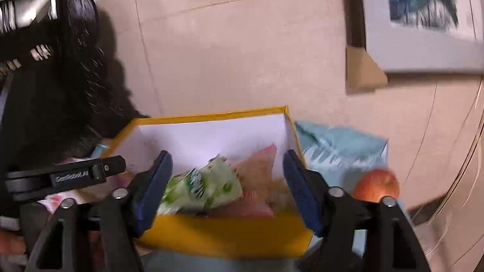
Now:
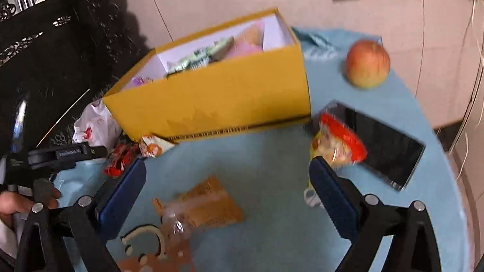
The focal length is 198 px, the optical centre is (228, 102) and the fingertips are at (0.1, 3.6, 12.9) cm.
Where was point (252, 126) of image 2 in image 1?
[240, 258]
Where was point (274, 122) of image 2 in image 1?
[264, 258]
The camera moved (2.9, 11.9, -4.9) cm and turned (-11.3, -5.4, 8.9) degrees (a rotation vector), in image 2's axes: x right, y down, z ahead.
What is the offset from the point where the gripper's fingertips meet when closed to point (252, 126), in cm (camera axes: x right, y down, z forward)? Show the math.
In image 1: (240, 258)
Lens distortion: too large to triangulate
Estimated depth ≈ 27.7 cm
Right of the camera = (x − centre x) × depth / focal length = (252 − 228) × 27.7 / 198 = 3.4 cm
Down from the camera = (y − centre y) × depth / focal length = (126 − 102) × 27.7 / 198 = 3.4 cm
From the fingertips = (right, down, depth) − fingertips = (3.4, 3.4, 27.7) − (0.1, 3.6, 12.9) = (3.3, -0.2, 14.8) cm
Would the fingertips close on that exact spot? no
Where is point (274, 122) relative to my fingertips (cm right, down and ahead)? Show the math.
In image 1: (264, 258)
Lens distortion: too large to triangulate
Estimated depth ≈ 26.8 cm
Right of the camera = (x − centre x) × depth / focal length = (274 − 228) × 26.8 / 198 = 6.2 cm
Down from the camera = (y − centre y) × depth / focal length = (122 − 102) × 26.8 / 198 = 2.7 cm
From the fingertips = (right, down, depth) − fingertips = (6.2, 2.7, 26.8) − (0.1, 3.6, 12.9) = (6.1, -0.9, 13.9) cm
Would the fingertips close on that exact spot? no
